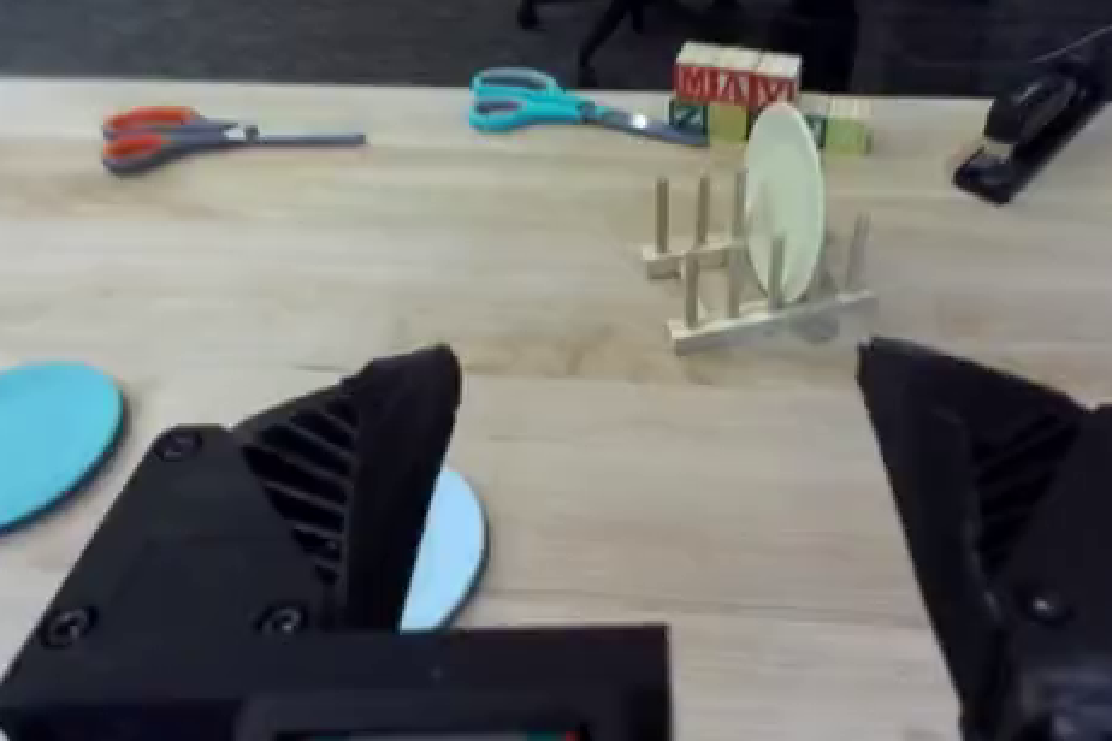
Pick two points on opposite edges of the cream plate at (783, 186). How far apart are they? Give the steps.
Real size ≈ 11.0 cm
Edges: (785, 104), (785, 299)
Size in pixels = 299 - 104 = 195 px
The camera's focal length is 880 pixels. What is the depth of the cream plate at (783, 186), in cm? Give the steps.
Depth = focal length × real size / size in pixels = 880 × 11.0 / 195 = 49.6 cm
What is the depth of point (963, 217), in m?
0.604
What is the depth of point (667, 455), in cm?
46.9
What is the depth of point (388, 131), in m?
0.701
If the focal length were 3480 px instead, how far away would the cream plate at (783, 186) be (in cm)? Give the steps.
Depth = focal length × real size / size in pixels = 3480 × 11.0 / 195 = 196.3 cm
